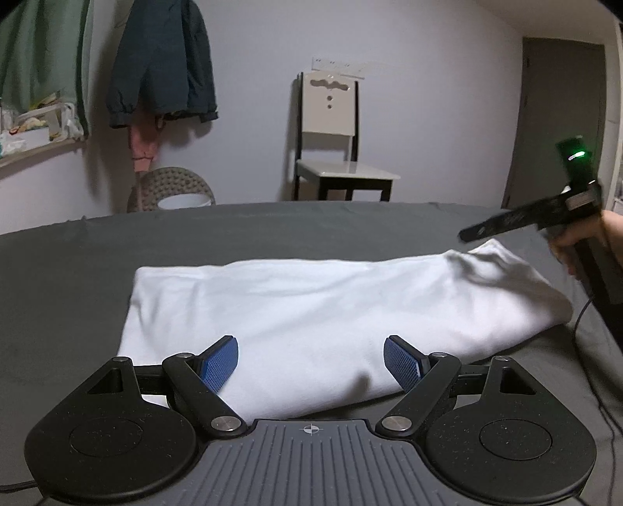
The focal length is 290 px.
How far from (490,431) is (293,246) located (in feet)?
1.096

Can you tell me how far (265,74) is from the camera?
1247 mm

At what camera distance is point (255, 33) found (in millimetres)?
1105

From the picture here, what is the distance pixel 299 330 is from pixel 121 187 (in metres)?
1.494

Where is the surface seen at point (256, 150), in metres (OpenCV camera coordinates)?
(-0.289, -0.651, 1.452)

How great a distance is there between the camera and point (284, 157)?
152.0 centimetres

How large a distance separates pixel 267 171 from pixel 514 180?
2.105 meters

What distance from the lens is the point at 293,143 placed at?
149.3cm

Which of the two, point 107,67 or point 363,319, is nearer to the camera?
point 363,319

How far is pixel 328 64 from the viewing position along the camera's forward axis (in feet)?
4.279

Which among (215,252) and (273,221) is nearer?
(215,252)

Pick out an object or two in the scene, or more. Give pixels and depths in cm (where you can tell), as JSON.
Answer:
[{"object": "grey bedsheet", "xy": [273, 230], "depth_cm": 41.5}, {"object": "white bucket", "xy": [187, 202]}, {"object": "cluttered shelf", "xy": [35, 136]}, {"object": "round stool", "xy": [171, 191]}, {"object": "cable", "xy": [578, 350]}, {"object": "chair", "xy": [329, 120], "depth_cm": 141.4}]

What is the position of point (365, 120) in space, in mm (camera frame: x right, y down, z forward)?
(315, -884, 1524)

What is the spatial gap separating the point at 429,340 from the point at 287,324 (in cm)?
9.9

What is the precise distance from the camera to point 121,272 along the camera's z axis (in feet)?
0.925

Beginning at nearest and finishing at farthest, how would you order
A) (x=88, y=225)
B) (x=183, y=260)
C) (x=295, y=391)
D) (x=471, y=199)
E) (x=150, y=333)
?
1. (x=295, y=391)
2. (x=150, y=333)
3. (x=183, y=260)
4. (x=88, y=225)
5. (x=471, y=199)

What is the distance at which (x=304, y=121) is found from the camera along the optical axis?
1.369m

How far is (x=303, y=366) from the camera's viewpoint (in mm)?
163
